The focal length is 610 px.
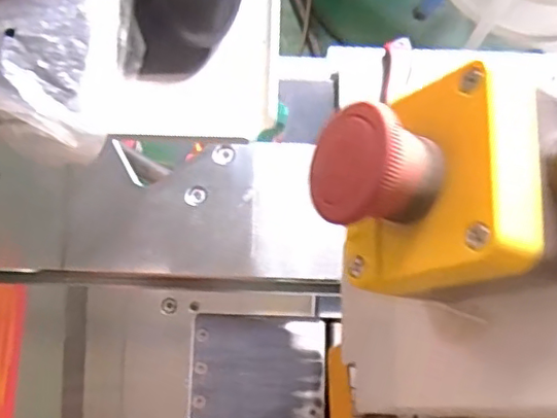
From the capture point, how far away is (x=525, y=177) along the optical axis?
195 millimetres

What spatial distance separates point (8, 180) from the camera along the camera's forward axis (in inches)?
18.58

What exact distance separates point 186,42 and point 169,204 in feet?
0.49

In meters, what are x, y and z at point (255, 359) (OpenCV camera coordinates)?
(-0.018, 0.117, 0.455)

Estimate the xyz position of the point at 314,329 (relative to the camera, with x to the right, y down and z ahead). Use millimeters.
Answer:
(26, 95, 462)

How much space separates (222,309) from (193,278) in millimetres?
33

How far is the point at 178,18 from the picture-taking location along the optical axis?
0.34 meters

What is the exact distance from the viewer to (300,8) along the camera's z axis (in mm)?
1617

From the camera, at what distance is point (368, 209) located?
19.2 centimetres

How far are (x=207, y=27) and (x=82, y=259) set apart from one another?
0.698ft

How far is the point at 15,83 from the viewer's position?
29.9cm

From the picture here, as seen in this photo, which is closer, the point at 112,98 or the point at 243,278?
the point at 112,98

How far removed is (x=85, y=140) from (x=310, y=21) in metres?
1.39

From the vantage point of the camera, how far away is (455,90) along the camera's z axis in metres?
0.21

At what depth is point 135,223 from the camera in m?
0.46

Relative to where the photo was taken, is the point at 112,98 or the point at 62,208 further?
the point at 62,208

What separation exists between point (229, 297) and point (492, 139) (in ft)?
1.00

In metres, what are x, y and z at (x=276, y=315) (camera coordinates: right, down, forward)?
(-0.003, 0.085, 0.466)

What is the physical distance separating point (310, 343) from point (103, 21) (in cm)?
26.6

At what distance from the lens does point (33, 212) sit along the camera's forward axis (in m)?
0.47
